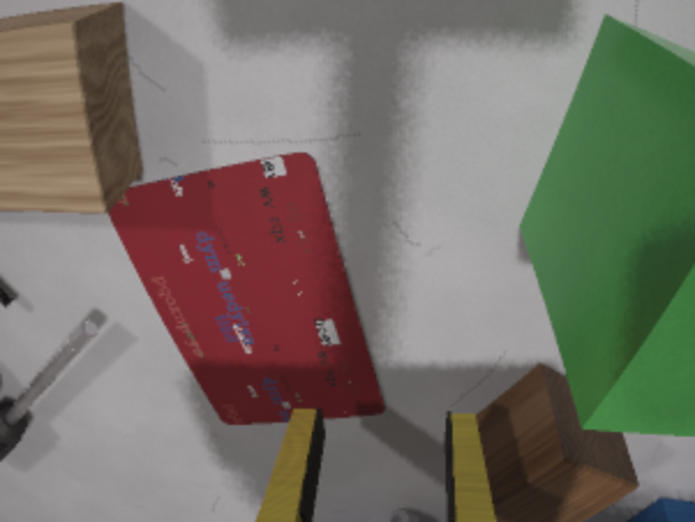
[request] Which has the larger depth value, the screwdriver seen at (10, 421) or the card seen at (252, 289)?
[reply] The screwdriver is farther.
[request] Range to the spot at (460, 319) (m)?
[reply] I'd estimate 0.135 metres.
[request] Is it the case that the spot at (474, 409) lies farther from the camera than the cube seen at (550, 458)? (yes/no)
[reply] Yes.
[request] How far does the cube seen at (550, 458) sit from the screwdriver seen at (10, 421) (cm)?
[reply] approx 18.2 centimetres
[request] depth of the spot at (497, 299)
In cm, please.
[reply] Around 13.1 centimetres.
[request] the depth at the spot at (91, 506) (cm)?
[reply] The spot at (91, 506) sits about 22.4 centimetres away.
